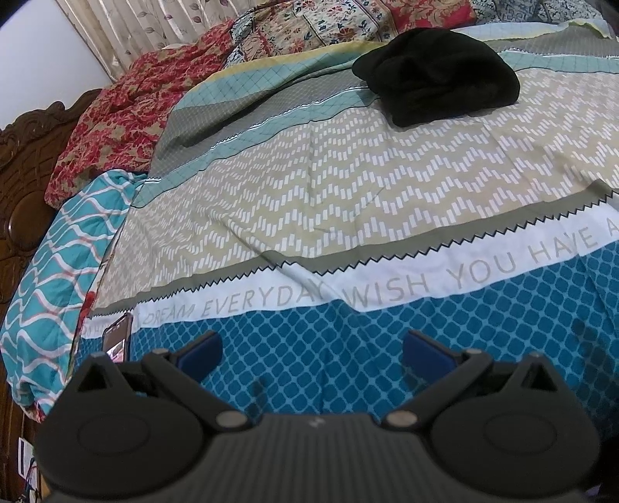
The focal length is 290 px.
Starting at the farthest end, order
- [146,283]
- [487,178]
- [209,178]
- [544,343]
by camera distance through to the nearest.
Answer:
1. [209,178]
2. [146,283]
3. [487,178]
4. [544,343]

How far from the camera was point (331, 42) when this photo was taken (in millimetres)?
480

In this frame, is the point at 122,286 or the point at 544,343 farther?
the point at 122,286

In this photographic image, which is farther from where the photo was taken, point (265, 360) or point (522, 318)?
point (265, 360)

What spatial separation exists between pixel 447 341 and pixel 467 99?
0.273 m

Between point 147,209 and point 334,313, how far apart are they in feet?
1.604

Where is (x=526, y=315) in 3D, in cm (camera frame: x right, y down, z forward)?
(13.0, 3.0, 14.3)

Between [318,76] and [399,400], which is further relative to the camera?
[318,76]

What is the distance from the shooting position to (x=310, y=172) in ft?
1.039

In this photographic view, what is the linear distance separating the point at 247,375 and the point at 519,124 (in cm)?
36.8

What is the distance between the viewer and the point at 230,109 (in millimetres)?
551

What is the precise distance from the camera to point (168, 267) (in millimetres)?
325

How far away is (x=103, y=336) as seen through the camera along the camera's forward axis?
336 mm

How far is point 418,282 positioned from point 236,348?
148mm

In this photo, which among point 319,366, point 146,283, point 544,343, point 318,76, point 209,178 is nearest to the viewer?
point 544,343

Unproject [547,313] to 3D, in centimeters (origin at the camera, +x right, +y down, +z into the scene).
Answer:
(14.2, 2.8, 13.6)

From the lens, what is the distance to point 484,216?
0.199 m

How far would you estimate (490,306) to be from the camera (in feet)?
0.533

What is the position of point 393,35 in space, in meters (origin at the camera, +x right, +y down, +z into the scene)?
(0.165, -0.501, 0.460)

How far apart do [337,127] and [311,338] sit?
0.290 meters

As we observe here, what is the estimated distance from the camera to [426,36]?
288 mm

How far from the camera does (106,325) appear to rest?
35.1 centimetres

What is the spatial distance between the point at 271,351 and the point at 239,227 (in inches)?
5.58
